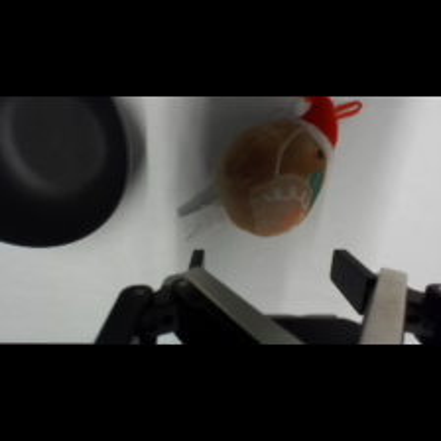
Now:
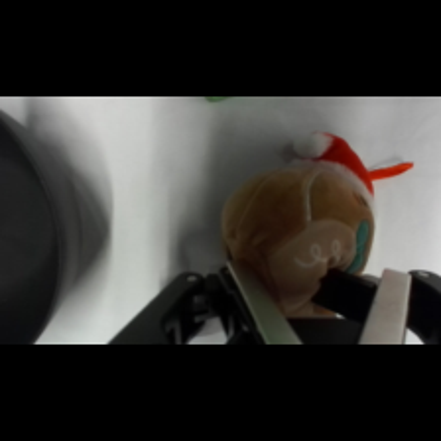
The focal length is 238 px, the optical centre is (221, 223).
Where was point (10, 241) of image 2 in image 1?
[76, 155]
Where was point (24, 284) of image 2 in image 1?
[89, 187]
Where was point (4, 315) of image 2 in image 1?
[81, 207]
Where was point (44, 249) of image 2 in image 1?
[100, 161]
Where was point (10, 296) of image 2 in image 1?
[81, 195]
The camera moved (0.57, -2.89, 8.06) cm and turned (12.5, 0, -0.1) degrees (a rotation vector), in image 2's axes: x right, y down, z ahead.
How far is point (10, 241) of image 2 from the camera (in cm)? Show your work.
In image 1: (76, 155)
Lens distortion: small
Corrected for the turn = (76, 155) rotated by (-12.5, 0, 0.1) degrees = (81, 208)
Parallax in x = 81 - 10 = 71 px
Pixels from centre = 81 - 221 = -140 px
Depth = (focal length * move right - pixels from centre * move ahead) / parallax = (238 * 0.57 - (-140) * 8.06) / 71 = (135.66 - (-1128.4)) / 71 = 1264.06 / 71 = 17.8 cm
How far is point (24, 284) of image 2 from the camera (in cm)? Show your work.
In image 1: (89, 187)
Lens distortion: small
Corrected for the turn = (89, 187) rotated by (-12.5, 0, 0.1) degrees = (90, 239)
Parallax in x = 90 - 24 = 66 px
Pixels from centre = 90 - 221 = -131 px
Depth = (focal length * move right - pixels from centre * move ahead) / parallax = (238 * 0.57 - (-131) * 8.06) / 66 = (135.66 - (-1055.86)) / 66 = 1191.52 / 66 = 18.1 cm
